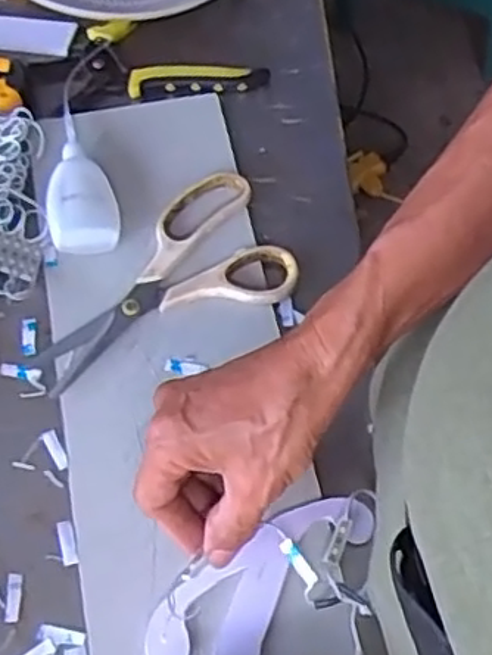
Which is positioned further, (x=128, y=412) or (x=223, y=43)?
(x=223, y=43)

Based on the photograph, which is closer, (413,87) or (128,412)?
(128,412)

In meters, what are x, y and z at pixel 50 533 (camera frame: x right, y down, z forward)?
(-0.109, 0.115, 0.475)

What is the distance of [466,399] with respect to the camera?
0.923 feet

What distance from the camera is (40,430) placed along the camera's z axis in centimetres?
50.3

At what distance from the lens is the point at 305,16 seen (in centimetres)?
66.6

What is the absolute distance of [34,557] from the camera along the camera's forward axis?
470 mm

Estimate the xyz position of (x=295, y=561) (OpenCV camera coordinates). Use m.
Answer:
(0.026, 0.125, 0.447)

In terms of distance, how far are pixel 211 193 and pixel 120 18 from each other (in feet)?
0.528

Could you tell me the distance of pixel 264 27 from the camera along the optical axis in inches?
25.58

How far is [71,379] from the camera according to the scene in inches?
20.18

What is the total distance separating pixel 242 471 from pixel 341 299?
94 mm

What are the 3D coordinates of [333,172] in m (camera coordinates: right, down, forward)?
(0.062, -0.109, 0.594)

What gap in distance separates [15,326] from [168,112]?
0.195 m

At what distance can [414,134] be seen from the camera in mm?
1555

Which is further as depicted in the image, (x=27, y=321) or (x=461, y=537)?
(x=27, y=321)

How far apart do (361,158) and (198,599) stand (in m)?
1.147

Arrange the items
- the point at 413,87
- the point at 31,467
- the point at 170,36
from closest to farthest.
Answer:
the point at 31,467 → the point at 170,36 → the point at 413,87

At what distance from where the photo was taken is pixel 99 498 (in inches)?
19.06

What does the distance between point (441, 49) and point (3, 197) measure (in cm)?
131.2

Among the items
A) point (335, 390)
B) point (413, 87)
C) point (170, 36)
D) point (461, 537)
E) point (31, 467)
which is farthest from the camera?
point (413, 87)

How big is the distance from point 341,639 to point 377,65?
1.368 metres

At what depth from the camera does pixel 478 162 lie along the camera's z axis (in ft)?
1.274
